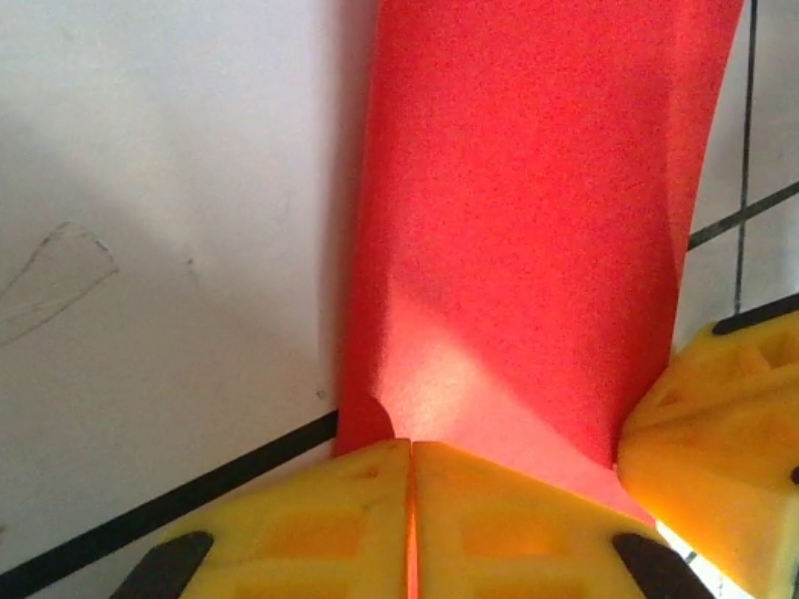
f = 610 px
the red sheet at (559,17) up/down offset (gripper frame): up 63 mm
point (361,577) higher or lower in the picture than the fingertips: lower
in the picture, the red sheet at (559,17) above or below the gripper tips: above
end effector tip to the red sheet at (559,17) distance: 76 mm
